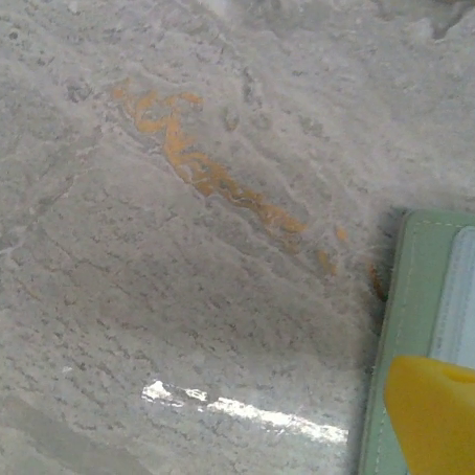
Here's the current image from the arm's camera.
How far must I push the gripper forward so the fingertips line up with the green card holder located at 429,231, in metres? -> 0.03
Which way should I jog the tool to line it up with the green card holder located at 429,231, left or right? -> right
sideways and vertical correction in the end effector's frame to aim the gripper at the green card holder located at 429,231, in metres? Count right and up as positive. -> (0.07, 0.02)
